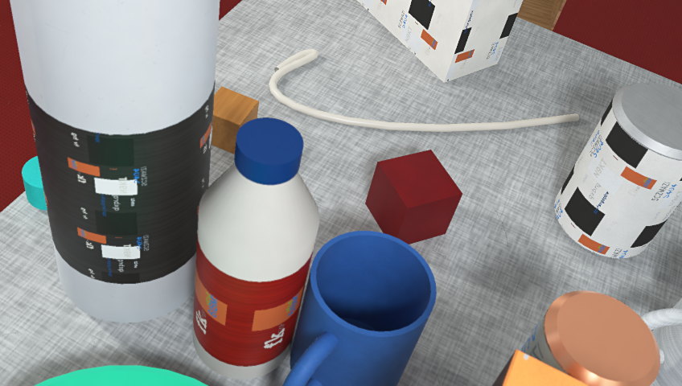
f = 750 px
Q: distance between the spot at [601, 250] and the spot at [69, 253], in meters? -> around 0.357 meters
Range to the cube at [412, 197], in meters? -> around 0.494 meters
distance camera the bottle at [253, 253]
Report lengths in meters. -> around 0.349 meters
